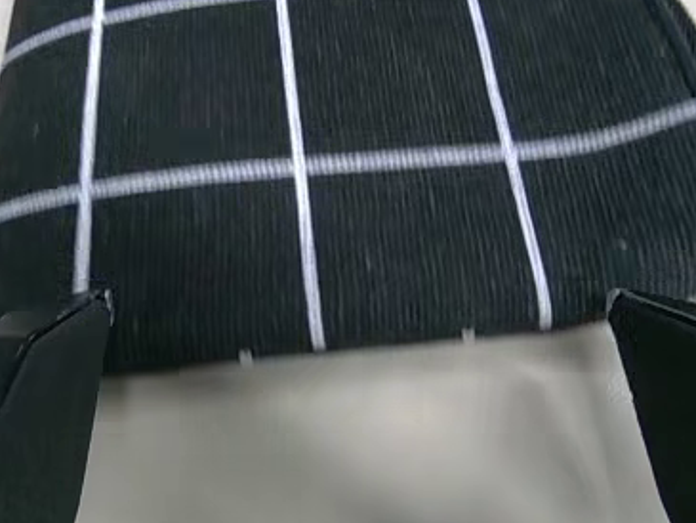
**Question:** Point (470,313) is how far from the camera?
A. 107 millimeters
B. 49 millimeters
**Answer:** A

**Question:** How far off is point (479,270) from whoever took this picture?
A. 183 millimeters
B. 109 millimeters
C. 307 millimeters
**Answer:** B

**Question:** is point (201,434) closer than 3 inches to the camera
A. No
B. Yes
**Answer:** A

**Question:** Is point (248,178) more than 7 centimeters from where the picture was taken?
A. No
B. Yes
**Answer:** B

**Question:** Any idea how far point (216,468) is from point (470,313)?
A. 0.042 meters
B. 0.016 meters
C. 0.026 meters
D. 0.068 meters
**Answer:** A

